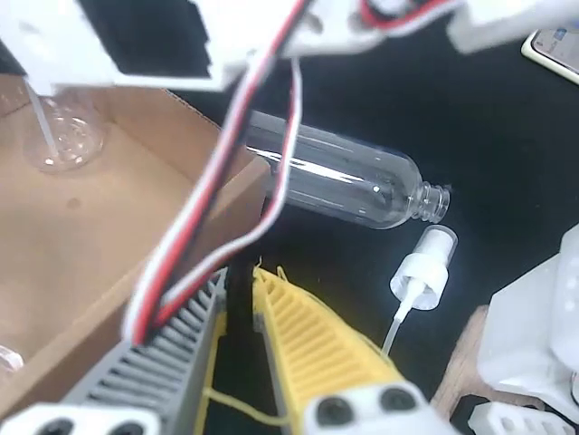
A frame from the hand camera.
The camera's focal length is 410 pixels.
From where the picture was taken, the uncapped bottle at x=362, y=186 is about 221 mm away.
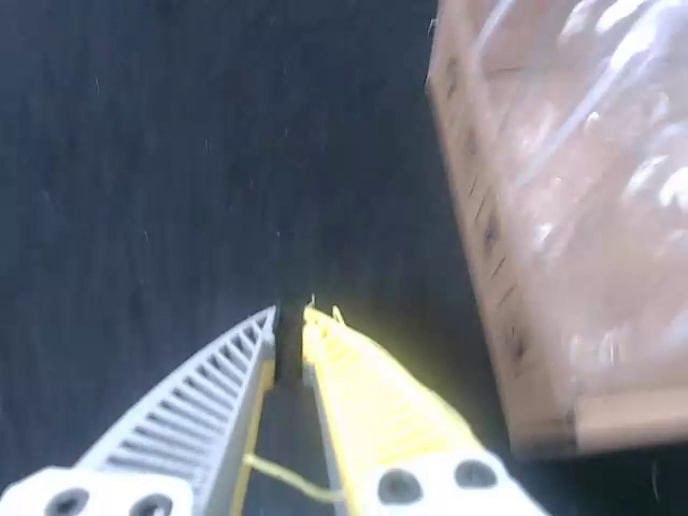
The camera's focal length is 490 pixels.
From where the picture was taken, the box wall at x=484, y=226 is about 163 mm away.
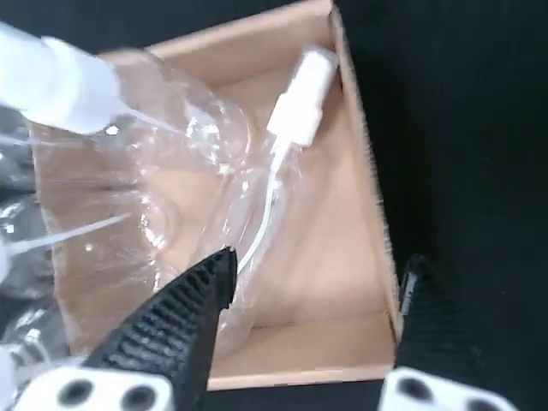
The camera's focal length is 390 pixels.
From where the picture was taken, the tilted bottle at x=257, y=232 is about 209 mm away.
